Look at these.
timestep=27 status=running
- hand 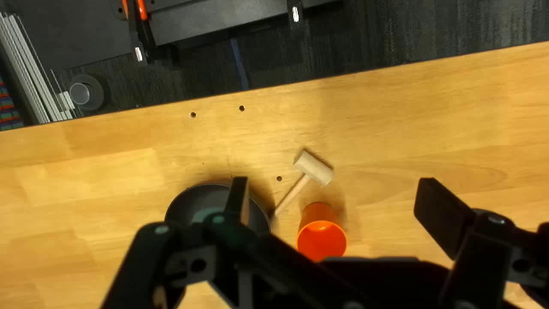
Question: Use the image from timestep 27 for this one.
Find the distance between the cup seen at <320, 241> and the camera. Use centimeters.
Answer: Its depth is about 52.9cm.

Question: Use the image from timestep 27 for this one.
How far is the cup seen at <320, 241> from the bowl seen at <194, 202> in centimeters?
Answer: roughly 22.4cm

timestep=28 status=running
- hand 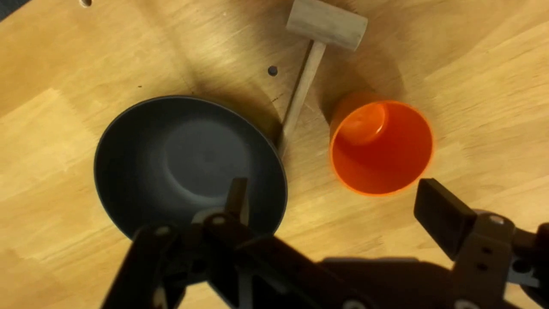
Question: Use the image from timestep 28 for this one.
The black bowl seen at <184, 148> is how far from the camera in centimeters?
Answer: Maybe 33.4cm.

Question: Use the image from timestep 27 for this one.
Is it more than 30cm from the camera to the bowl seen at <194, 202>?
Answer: Yep.

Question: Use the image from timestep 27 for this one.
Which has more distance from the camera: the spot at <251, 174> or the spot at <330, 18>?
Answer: It would be the spot at <330, 18>.

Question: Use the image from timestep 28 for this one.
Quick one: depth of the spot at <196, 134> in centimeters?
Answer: Depth: 32.8cm.

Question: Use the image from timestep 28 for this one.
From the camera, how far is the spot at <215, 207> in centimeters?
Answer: About 36.2cm from the camera.

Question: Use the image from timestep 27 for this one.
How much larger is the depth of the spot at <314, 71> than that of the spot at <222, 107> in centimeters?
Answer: The gap is 75.3cm.

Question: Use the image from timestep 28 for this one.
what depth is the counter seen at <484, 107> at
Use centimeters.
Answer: 30.2cm or so.

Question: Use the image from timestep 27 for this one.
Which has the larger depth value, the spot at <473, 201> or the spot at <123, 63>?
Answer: My answer is the spot at <123, 63>.

